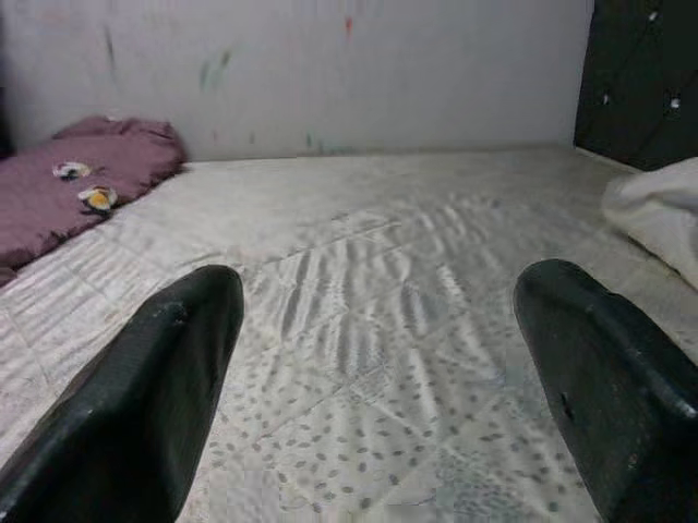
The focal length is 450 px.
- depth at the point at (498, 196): 94.6 centimeters.
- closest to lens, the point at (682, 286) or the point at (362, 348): The point at (362, 348).
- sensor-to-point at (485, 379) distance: 40.9 centimeters.
